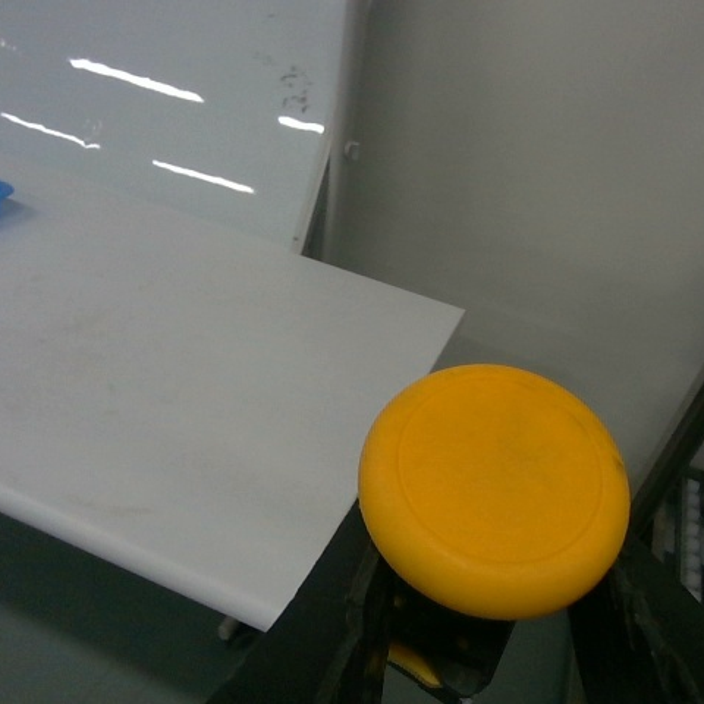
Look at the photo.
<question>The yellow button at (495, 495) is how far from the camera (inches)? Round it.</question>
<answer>3</answer>
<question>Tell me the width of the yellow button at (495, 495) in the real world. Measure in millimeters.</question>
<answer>35</answer>
